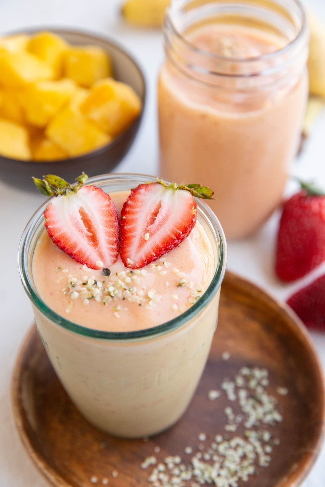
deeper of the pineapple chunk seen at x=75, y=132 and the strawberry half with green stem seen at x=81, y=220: pineapple chunk
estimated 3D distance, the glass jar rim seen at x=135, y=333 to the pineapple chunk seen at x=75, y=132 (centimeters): 18.9
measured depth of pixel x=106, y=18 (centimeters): 60.7
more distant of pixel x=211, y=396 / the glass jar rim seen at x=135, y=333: pixel x=211, y=396
